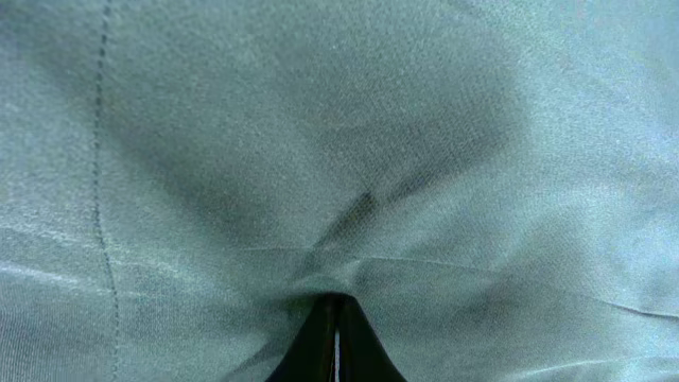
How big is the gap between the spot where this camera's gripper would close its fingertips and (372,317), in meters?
0.015

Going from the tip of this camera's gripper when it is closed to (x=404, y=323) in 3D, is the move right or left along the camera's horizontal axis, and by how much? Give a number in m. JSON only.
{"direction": "right", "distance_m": 0.022}

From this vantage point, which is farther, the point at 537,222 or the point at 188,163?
the point at 537,222

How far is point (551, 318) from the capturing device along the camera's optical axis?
0.446 feet

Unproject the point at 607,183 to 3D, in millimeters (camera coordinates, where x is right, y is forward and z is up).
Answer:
(92, 117, 3)

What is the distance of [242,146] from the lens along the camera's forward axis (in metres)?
0.076

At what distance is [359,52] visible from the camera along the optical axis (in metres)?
0.076

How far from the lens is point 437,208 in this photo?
97 millimetres

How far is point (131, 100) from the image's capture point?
6.6 cm

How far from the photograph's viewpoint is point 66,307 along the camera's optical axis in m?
0.072

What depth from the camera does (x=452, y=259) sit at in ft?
0.352

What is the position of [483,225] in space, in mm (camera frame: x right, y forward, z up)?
(44, 106, -10)

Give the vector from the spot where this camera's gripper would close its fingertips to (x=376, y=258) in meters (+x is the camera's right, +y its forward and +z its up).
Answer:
(0.011, 0.001, 0.015)

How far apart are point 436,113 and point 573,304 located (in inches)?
4.26

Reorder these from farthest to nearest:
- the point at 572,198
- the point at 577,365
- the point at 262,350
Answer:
the point at 577,365 > the point at 572,198 > the point at 262,350

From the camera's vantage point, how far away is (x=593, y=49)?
0.316ft

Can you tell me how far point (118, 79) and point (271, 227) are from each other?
44mm

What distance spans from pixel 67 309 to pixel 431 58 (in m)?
0.098

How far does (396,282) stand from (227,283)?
0.048 m

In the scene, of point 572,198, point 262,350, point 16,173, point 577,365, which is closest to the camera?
point 16,173

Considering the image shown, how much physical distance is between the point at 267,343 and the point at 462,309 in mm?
66

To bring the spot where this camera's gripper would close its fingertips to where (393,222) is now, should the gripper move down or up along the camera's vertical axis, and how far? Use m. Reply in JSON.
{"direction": "up", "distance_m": 0.026}

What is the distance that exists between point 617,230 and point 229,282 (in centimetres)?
14.2

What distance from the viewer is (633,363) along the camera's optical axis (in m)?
0.170

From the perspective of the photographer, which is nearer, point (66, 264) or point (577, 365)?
point (66, 264)

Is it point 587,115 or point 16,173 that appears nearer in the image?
point 16,173

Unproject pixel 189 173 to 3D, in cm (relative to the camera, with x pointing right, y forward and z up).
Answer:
(-3.3, 7.4, 0.4)
